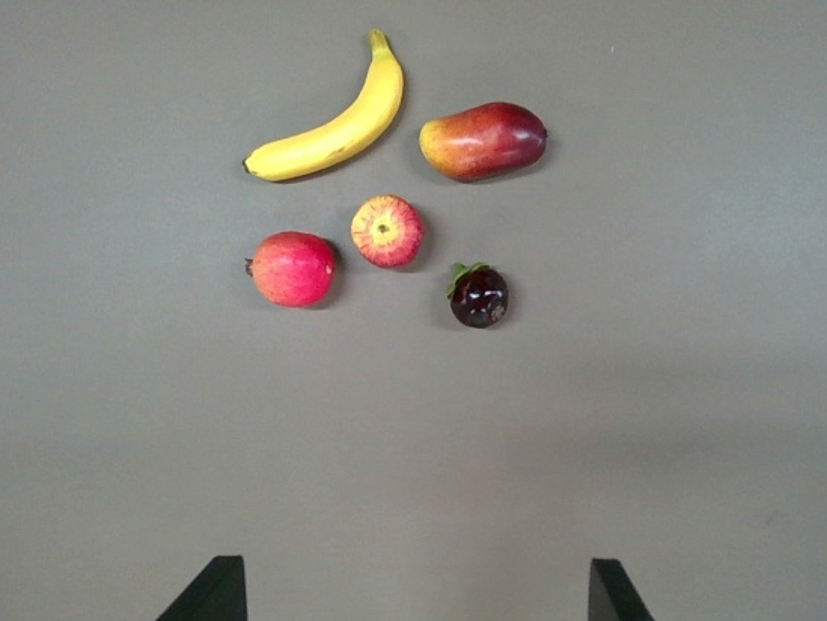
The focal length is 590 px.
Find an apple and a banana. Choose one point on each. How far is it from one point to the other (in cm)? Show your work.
Apple: pixel (386, 232), depth: about 55.4 cm
Banana: pixel (330, 128), depth: about 56.9 cm
Offset across the image: about 12.0 cm
Depth offset = 56.9 - 55.4 = 1.5 cm
Distance = sqrt(offset across the image^2 + depth offset^2) = sqrt(12.0^2 + 1.5^2) = 12.1 cm
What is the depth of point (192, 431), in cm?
65.5
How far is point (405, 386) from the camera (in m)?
0.640
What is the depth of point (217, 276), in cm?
62.8
